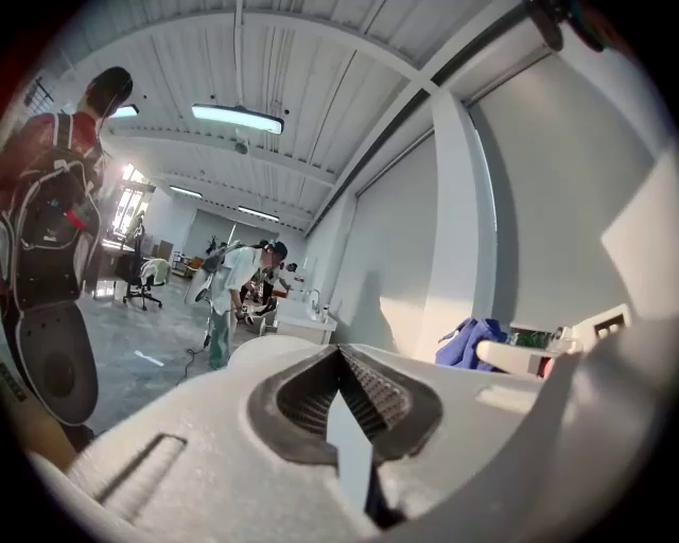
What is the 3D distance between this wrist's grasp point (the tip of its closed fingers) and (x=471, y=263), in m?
0.61

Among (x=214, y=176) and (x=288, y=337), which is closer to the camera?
(x=288, y=337)

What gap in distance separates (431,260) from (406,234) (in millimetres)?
365

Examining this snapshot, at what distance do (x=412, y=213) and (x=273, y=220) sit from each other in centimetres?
372.6

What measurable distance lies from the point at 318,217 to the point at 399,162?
7.957 ft

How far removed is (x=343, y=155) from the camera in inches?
86.23

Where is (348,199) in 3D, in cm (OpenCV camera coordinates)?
(12.5, -117.0, 251.4)

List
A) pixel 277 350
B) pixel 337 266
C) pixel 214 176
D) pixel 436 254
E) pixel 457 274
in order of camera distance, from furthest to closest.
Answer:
pixel 214 176, pixel 337 266, pixel 277 350, pixel 436 254, pixel 457 274

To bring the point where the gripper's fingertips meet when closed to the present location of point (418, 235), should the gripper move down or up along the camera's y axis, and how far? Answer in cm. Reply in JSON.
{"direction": "up", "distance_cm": 30.4}

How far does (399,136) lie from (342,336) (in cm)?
224.2

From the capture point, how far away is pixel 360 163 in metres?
2.10

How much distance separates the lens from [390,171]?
1769 millimetres

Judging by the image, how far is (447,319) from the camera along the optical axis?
1.720 feet

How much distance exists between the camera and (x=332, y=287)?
225.1 centimetres

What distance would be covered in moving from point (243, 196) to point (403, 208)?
405.8 centimetres

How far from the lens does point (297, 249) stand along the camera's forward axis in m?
4.12

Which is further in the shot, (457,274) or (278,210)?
(278,210)

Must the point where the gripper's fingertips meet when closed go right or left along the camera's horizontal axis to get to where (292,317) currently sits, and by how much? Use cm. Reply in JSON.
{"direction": "left", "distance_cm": 42.0}

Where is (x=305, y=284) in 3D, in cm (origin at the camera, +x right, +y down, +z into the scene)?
(-72.3, 28.5, 317.0)

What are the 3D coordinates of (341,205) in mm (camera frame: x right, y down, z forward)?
(2, -1123, 2628)

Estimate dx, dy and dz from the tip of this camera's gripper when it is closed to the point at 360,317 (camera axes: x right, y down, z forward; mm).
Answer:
(167, 375, 1309)

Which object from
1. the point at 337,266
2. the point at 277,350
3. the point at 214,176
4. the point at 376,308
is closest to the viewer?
the point at 277,350

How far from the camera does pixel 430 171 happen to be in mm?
1106

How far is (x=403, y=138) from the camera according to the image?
1.39 meters

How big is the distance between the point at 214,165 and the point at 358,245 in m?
3.76

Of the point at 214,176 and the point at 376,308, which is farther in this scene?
the point at 214,176

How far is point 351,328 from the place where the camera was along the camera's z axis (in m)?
1.47
